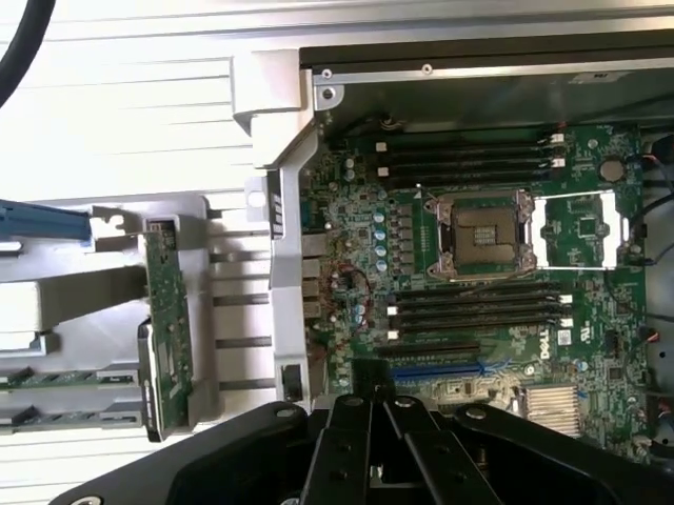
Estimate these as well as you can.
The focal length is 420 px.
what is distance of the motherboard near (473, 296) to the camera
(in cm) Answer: 36.2
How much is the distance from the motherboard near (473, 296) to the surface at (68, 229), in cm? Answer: 33.0
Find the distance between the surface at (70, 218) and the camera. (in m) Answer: 0.312
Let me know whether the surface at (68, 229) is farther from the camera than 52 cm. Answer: No.
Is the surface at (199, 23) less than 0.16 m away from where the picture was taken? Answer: No.
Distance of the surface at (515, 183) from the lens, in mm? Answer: 359
